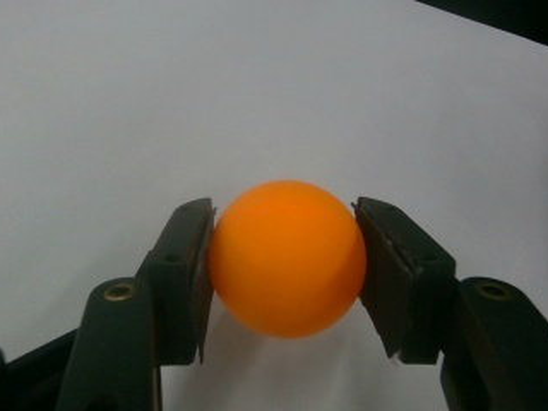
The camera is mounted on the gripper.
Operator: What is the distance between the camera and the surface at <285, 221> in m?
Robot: The z-distance from the camera to the surface at <285, 221> is 0.071 metres.
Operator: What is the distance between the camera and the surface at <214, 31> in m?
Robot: The z-distance from the camera to the surface at <214, 31> is 0.220 metres.
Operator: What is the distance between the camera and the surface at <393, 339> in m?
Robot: The z-distance from the camera to the surface at <393, 339> is 0.073 metres.
